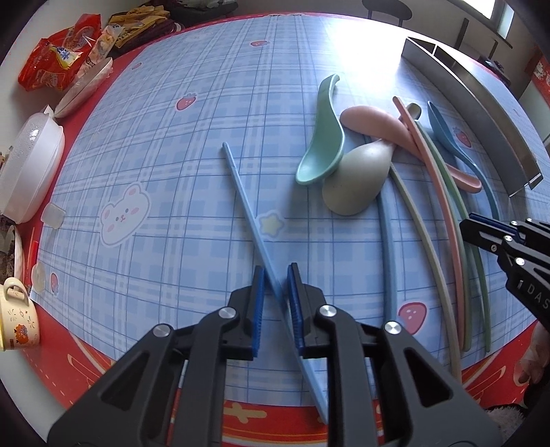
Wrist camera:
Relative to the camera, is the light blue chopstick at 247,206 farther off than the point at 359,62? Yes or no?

No

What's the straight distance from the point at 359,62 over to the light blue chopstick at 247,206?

Approximately 24.9 cm

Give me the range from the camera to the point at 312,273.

Approximately 13.0 cm

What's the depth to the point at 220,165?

Approximately 16.4 cm

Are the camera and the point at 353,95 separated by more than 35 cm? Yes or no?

No

